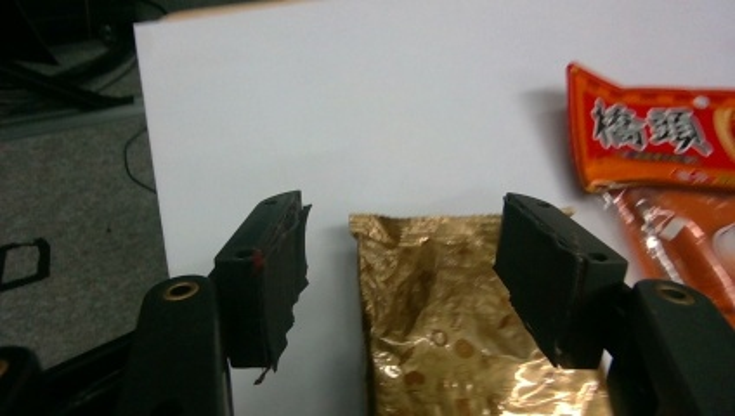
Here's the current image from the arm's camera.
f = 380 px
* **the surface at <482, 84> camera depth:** 24 cm
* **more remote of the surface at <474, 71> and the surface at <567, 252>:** the surface at <474, 71>
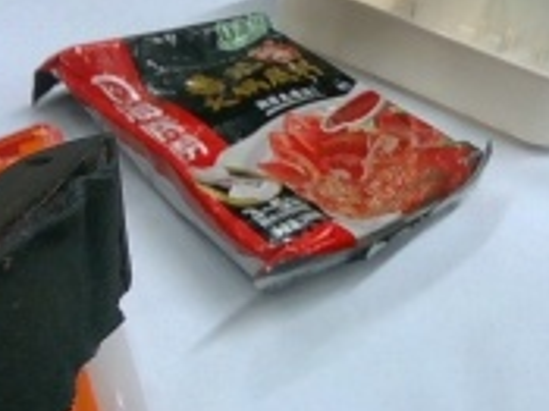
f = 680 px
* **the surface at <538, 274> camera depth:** 30 cm
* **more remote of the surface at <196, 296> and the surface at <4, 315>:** the surface at <196, 296>
